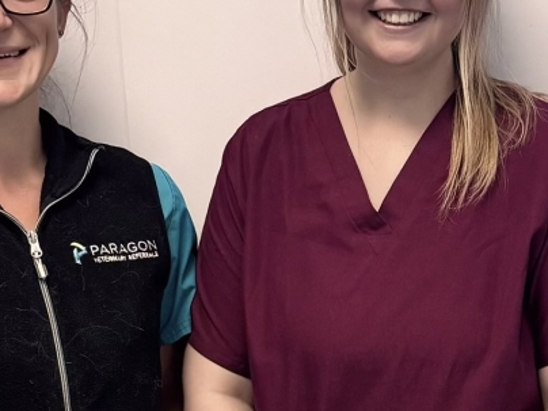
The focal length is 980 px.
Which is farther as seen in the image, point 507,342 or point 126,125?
point 126,125

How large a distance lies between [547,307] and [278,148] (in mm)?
421

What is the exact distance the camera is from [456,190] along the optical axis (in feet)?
4.08

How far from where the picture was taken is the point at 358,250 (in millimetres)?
1254

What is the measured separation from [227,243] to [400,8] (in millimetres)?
392

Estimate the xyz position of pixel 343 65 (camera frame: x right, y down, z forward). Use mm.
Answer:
(100, -198, 1385)

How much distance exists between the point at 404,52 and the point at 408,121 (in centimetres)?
12

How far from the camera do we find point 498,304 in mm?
1206

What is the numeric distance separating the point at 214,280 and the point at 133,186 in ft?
0.59

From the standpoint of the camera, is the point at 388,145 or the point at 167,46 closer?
the point at 388,145

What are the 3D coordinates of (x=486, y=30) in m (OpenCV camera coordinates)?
(0.29, -0.24, 1.31)

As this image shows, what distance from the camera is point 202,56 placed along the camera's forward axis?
5.27 ft

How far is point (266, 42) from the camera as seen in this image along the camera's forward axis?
5.23 feet

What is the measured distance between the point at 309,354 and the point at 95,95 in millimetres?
642

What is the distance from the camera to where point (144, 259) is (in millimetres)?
1347

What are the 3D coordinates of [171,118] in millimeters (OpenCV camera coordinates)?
(-166, -143, 1633)

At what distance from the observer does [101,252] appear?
1316mm

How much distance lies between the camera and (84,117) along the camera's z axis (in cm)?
166

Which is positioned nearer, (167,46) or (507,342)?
(507,342)

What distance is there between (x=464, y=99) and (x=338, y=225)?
24 cm

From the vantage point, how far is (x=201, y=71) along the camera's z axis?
1.61 meters
